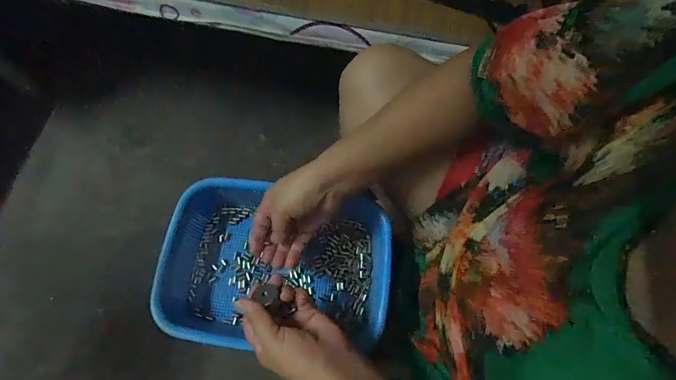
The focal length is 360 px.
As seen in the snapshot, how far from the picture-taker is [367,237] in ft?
1.741

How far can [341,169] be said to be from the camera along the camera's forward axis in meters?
0.399

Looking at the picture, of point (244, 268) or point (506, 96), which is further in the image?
point (244, 268)

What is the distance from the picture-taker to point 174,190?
893 millimetres

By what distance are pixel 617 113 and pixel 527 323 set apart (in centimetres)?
17.3

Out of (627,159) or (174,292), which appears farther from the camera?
(174,292)

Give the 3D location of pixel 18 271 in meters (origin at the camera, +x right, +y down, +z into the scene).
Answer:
(-0.686, 0.175, 0.767)

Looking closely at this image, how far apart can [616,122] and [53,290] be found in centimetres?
100.8

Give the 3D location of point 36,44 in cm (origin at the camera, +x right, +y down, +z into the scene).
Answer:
(-61.4, -29.8, 73.1)

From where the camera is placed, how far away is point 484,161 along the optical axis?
449 millimetres

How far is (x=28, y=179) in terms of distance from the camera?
0.780 metres

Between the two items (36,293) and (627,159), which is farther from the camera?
(36,293)

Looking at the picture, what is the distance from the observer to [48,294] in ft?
2.553

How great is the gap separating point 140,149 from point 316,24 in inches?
22.11

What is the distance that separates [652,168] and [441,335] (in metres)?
0.302

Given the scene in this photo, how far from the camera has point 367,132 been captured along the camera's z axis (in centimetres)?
43.4

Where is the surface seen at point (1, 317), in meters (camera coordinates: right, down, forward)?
(-0.691, 0.263, 0.733)

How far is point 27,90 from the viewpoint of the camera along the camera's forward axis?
768 millimetres

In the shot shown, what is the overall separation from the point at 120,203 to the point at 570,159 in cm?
89.7

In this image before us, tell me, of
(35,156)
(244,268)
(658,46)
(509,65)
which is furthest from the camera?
(35,156)

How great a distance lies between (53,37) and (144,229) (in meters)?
0.444

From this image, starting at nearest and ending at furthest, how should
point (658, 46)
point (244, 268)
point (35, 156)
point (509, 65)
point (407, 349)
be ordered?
point (658, 46) → point (509, 65) → point (407, 349) → point (244, 268) → point (35, 156)

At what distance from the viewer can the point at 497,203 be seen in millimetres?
429
